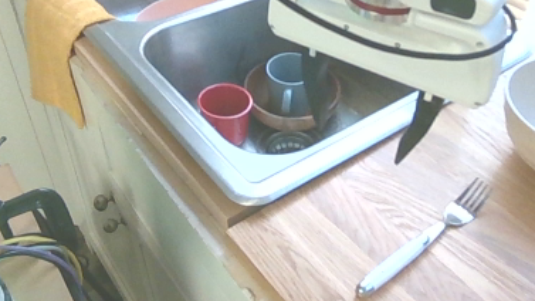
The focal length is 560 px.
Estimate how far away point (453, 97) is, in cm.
42.7
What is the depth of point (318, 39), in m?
0.473
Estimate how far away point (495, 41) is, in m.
0.379
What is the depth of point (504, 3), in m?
0.370
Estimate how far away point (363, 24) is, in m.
0.440
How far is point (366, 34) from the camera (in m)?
0.443
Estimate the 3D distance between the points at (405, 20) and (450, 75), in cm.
5.3
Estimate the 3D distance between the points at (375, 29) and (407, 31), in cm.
2.6
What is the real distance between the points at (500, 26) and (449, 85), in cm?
6.0
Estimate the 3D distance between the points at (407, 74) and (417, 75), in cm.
0.8
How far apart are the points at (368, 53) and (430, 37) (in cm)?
5.5
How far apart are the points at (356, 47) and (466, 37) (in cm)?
9.1
